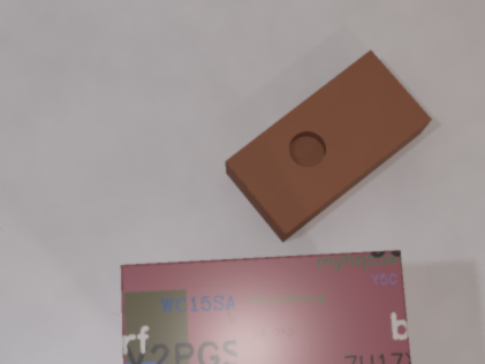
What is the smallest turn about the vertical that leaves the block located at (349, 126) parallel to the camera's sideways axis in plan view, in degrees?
Approx. 39°.
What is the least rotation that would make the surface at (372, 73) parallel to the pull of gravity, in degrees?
Approx. 90°.
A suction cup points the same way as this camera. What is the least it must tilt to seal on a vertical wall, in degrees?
Approx. 75°.
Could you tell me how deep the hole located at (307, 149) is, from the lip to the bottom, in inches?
Approx. 0.3 in.
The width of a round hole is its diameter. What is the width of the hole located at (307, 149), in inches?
Approx. 0.8 in.
